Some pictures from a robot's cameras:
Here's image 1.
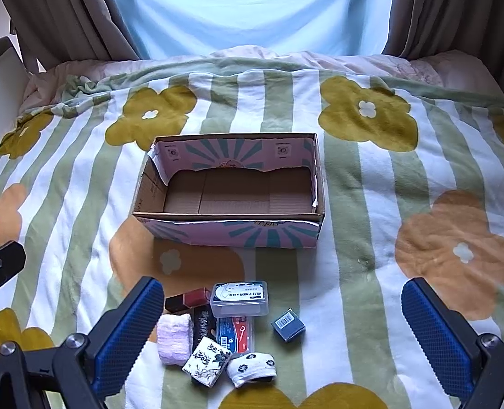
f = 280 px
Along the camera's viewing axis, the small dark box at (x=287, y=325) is 39 cm out.
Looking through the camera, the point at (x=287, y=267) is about 47 cm away.
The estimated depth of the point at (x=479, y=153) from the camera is 47 cm.
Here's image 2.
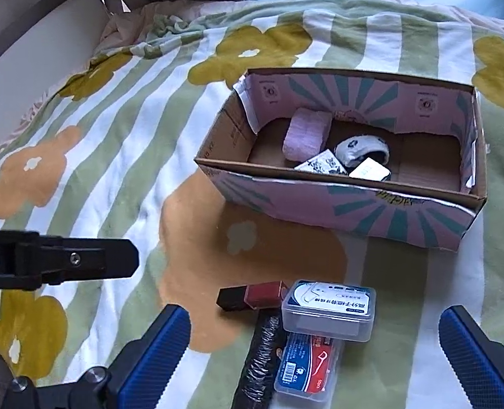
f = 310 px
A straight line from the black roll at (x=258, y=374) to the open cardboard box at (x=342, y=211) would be 19 cm long.
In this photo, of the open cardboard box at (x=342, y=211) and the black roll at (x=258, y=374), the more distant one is the open cardboard box.
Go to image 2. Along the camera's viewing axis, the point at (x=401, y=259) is 31 cm out.
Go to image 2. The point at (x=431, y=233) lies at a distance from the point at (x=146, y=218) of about 39 cm.
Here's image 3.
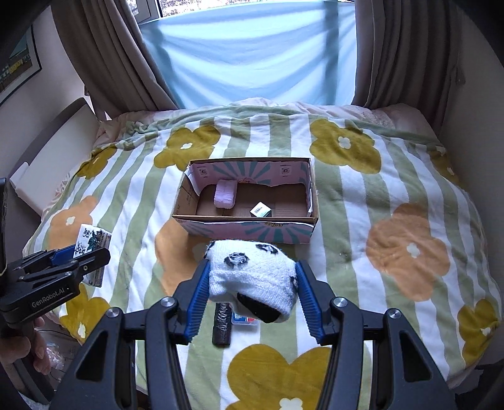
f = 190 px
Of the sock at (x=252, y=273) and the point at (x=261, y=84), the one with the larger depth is the point at (x=261, y=84).
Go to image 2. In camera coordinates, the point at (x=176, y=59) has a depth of 75 cm.
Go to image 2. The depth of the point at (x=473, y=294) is 26 cm.
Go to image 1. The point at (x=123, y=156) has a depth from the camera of 63 cm.
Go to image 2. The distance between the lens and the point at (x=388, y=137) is 40 cm.
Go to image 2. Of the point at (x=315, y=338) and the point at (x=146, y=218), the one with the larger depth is the point at (x=146, y=218).
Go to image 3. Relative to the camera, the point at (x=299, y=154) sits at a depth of 56 cm.
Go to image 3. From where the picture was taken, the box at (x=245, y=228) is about 41 cm away.
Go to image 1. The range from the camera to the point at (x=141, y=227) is 54 cm.
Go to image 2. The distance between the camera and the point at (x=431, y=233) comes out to 29 cm.
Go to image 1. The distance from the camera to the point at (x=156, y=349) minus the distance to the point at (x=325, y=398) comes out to 8 cm.
